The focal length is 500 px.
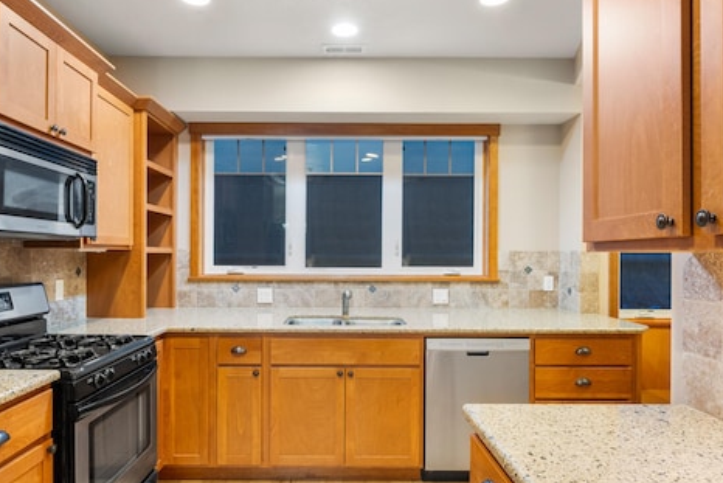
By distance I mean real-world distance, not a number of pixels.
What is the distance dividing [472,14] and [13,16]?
6.92 ft

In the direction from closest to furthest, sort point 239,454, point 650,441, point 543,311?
point 650,441 → point 239,454 → point 543,311

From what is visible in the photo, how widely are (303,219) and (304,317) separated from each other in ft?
2.29

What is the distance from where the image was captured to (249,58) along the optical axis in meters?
3.15

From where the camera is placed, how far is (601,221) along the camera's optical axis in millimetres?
1253

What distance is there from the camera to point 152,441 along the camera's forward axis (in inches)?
91.6

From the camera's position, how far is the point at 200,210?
347 cm

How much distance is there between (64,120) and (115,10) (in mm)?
868

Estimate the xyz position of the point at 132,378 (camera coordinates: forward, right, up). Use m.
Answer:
(2.07, -0.97, -0.58)

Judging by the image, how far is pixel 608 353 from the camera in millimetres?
2735

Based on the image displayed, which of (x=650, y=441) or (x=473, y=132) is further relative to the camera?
(x=473, y=132)

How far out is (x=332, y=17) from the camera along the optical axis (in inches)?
106

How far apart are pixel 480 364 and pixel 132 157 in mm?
2277

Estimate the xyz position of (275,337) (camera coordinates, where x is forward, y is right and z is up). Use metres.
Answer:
(2.70, -0.47, -0.52)

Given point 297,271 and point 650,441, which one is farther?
point 297,271

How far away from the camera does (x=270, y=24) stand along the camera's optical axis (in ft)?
9.03

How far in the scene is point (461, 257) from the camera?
360 cm

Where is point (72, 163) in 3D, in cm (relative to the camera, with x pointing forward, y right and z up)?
(210, -125, 33)

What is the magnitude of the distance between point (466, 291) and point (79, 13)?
2852 millimetres

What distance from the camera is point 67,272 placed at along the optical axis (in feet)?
8.94

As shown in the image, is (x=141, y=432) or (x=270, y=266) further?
(x=270, y=266)

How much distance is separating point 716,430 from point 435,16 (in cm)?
226

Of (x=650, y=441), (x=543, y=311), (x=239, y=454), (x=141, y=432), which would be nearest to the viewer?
(x=650, y=441)
